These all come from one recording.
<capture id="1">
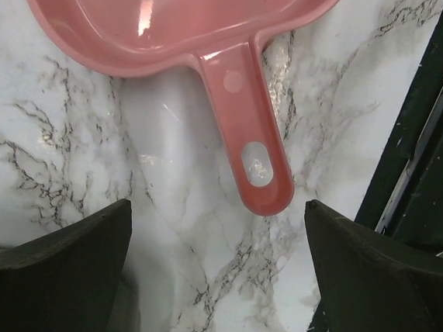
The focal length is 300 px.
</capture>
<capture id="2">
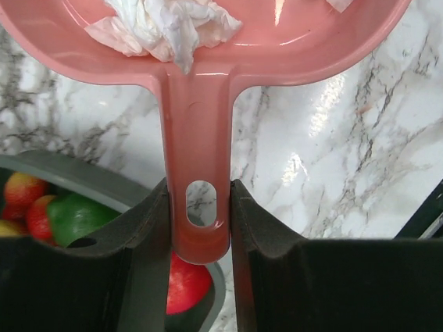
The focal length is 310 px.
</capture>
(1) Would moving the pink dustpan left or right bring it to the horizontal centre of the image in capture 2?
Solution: left
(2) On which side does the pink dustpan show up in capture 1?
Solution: left
